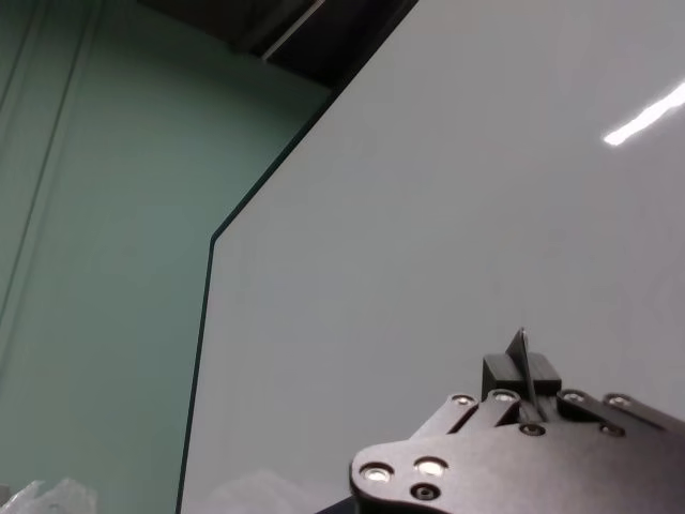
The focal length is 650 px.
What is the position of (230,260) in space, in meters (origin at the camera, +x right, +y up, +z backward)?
(-0.164, 0.007, -0.873)

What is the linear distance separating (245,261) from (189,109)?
4.722ft

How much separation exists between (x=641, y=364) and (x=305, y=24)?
243.9 centimetres

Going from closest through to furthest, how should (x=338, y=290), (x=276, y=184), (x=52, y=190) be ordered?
(x=338, y=290), (x=276, y=184), (x=52, y=190)

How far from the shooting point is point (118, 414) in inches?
58.33

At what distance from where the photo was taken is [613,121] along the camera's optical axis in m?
0.361

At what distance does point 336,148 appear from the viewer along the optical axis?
0.677 m

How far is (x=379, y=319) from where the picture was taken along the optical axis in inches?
20.00

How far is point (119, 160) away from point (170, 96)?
1.181 feet

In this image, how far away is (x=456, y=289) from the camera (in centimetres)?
43.6

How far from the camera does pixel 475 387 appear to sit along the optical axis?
394 millimetres

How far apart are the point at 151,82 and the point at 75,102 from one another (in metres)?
0.293

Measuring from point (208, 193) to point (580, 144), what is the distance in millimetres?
1719

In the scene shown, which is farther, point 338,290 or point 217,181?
point 217,181

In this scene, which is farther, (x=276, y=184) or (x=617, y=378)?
(x=276, y=184)

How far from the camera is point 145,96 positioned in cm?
201.3

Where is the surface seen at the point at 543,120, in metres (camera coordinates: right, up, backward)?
(0.120, 0.092, -0.411)

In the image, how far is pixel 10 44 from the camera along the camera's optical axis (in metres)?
1.788

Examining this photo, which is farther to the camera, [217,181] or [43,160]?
[217,181]

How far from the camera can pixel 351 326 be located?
542 millimetres

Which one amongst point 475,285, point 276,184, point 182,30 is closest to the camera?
point 475,285

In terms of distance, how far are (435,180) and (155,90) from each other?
1771mm

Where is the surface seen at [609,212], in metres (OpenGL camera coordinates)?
(0.136, 0.028, -0.346)
